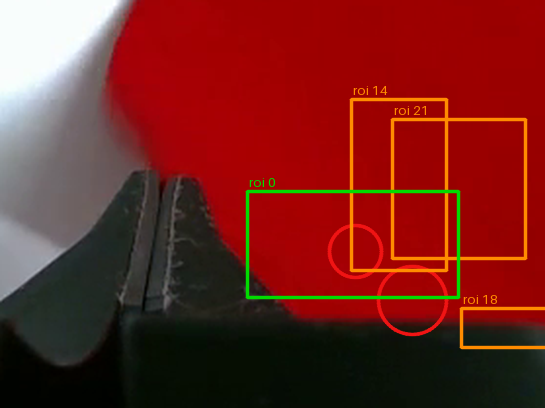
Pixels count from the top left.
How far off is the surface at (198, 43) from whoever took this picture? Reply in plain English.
I'd say 0.242 m.
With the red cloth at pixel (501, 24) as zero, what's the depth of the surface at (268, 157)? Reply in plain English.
I'd say -0.056 m.
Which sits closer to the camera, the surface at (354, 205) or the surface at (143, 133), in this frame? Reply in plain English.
I'd say the surface at (143, 133).
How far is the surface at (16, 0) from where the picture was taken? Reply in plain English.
About 0.208 m from the camera.
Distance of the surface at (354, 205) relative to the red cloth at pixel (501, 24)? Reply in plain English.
About 0.103 m.
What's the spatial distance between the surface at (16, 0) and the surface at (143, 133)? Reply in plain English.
roughly 0.056 m
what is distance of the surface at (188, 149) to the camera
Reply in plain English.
Roughly 0.246 m from the viewpoint.
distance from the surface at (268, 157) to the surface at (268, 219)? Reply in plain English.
0.022 m
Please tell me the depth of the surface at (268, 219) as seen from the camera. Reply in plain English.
That's 0.270 m.
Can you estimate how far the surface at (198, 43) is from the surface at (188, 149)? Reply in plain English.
Straight line: 0.034 m.
